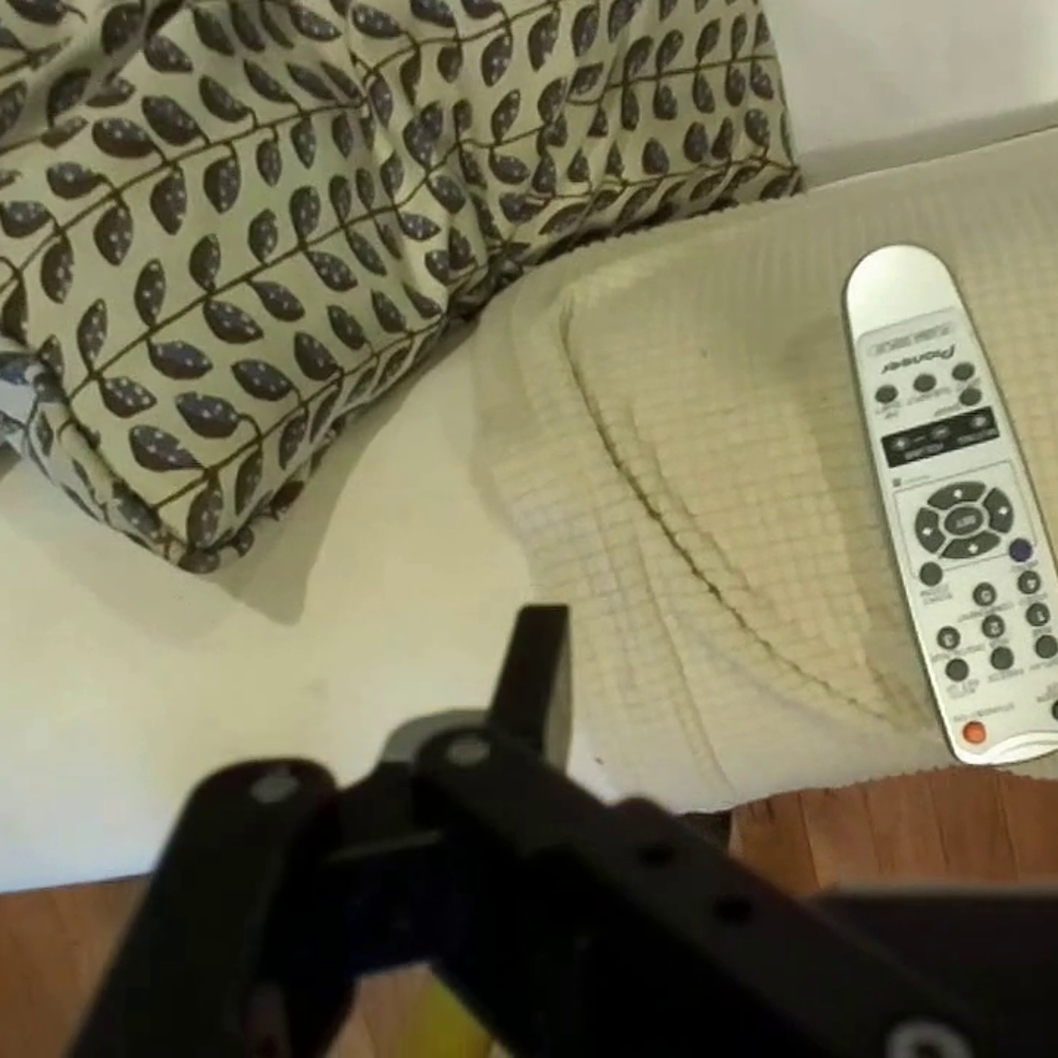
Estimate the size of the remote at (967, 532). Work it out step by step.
True size: about 16.5 cm
Endpoints: (896, 245), (1025, 760)
Size in the image = sqrt((1025 - 896)^2 + (760 - 245)^2) = 531 px
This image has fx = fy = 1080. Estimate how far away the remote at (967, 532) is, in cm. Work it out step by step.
Depth = focal length * true size / size in the image = 1080 * 16.5 / 531 = 33.6 cm
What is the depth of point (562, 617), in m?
0.15
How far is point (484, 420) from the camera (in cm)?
37.9
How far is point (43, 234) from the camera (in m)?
0.33
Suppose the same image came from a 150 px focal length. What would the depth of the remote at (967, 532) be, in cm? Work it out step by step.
Depth = focal length * true size / size in the image = 150 * 16.5 / 531 = 4.7 cm
